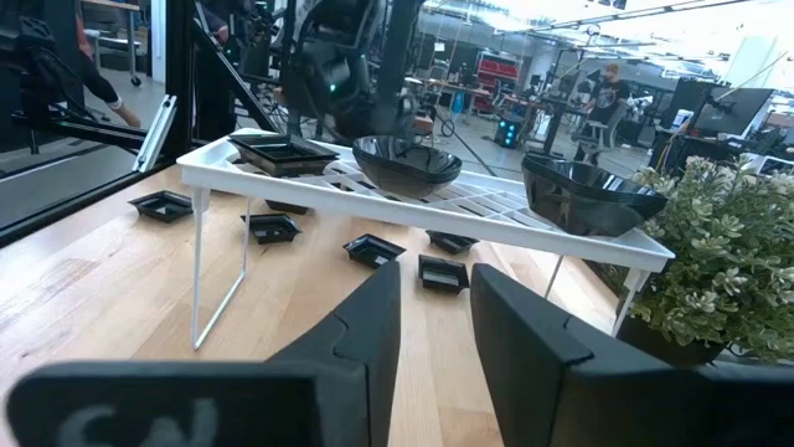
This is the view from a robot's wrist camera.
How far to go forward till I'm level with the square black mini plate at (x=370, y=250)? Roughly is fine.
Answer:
35 centimetres
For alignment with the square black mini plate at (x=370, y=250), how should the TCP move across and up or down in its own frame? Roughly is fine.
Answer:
4 centimetres to the left; 15 centimetres down
